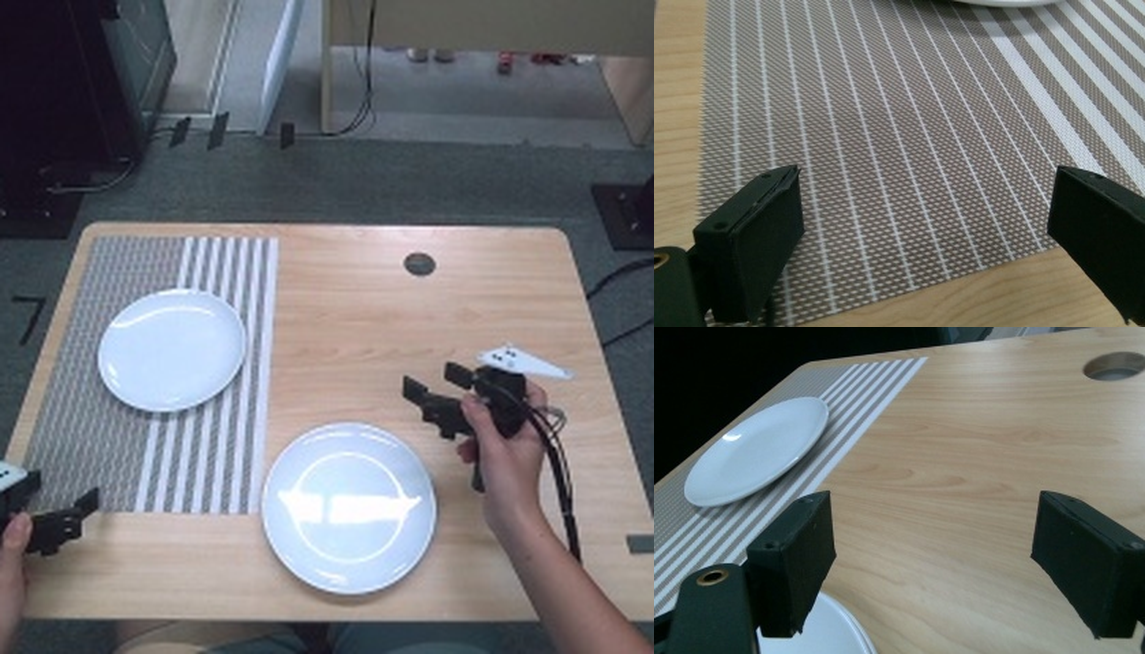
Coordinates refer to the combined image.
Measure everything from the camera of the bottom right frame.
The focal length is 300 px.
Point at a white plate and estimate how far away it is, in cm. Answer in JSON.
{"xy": [756, 451], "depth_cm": 40.8}
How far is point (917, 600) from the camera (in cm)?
18.6
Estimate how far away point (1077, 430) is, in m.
0.234
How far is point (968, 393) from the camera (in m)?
0.324
